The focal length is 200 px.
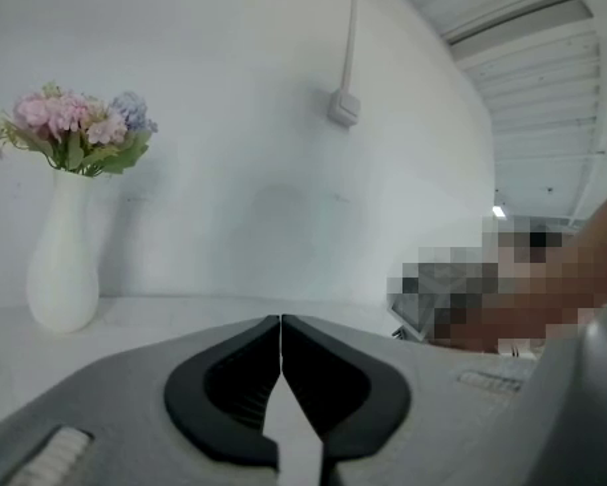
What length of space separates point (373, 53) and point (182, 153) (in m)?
0.808

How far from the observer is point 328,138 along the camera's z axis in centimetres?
53.3

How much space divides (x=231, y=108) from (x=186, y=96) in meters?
0.110

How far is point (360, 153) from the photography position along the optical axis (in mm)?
601

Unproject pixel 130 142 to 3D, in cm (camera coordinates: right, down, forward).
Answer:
(-20.5, -11.6, 17.0)

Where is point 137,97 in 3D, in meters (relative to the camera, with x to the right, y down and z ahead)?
(-0.193, -0.167, 0.151)

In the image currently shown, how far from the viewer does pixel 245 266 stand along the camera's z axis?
478 millimetres

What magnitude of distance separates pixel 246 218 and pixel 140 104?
325mm

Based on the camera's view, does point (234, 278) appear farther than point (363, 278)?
No

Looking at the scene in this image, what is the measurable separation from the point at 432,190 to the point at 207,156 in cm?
94.5

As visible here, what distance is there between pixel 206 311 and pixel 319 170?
44.6 cm

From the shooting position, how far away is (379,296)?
0.755 m

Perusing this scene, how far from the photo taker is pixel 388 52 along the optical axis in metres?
0.616

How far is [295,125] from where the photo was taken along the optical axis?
1.567ft

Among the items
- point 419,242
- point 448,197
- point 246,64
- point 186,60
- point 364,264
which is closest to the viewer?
point 186,60

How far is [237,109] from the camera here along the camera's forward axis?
0.397 meters

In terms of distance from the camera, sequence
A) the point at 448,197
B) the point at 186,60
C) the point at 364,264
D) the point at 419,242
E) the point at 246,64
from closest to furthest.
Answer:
the point at 186,60 → the point at 246,64 → the point at 364,264 → the point at 419,242 → the point at 448,197

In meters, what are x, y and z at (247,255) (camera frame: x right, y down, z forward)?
(-0.135, 0.032, 0.477)

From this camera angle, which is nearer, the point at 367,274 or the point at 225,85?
the point at 225,85

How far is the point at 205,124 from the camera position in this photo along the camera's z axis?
371 mm

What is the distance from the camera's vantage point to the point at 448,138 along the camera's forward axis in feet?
2.985

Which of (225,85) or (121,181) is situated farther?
(225,85)

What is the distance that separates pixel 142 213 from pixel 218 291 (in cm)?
24.9
